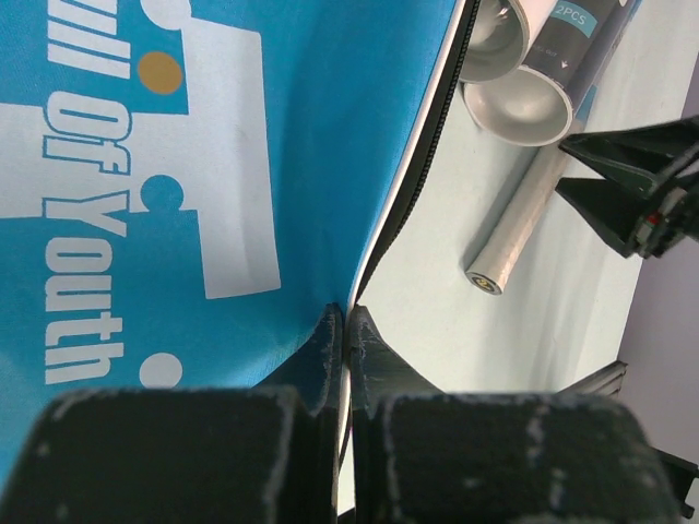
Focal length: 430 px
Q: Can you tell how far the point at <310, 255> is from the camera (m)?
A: 0.152
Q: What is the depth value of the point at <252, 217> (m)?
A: 0.161
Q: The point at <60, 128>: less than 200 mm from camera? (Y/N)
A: Y.
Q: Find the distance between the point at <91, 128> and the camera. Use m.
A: 0.131
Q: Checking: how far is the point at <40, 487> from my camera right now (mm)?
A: 30
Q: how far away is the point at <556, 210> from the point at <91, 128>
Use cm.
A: 38.8
